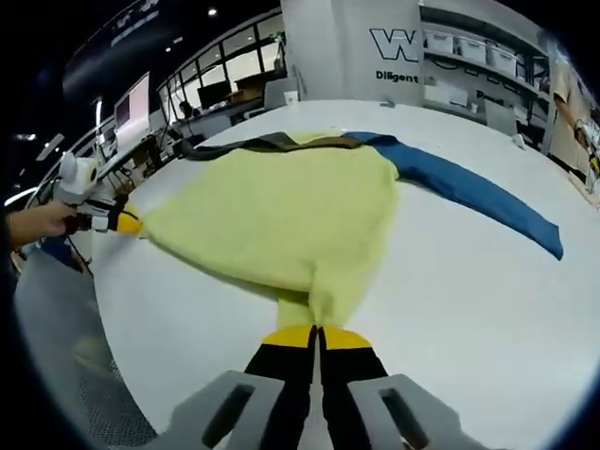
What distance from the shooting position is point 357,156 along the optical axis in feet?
0.985

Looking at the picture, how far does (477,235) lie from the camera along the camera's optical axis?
151 mm

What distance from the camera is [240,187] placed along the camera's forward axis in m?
0.281

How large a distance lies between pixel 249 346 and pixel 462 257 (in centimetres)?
19.6

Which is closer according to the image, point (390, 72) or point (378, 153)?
point (378, 153)

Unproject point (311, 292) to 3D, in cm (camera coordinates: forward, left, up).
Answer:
(13.7, -0.8, -4.8)

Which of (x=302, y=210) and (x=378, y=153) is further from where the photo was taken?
(x=378, y=153)

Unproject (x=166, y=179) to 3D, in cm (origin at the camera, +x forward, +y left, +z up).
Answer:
(43.0, 35.0, 12.3)

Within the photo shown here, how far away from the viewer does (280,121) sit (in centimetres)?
61.8

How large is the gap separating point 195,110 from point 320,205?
370.4 cm

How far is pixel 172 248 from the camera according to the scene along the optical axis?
0.692ft

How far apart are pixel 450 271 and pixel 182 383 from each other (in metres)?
0.238

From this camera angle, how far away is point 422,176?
0.227m

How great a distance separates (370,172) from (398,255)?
143 mm

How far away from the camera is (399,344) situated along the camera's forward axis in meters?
0.103

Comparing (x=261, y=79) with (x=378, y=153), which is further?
(x=261, y=79)

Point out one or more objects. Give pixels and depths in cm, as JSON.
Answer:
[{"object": "blue sleeve", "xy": [480, 192], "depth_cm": 19.7}, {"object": "garment", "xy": [281, 216], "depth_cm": 21.5}]

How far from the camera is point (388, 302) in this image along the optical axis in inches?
5.03
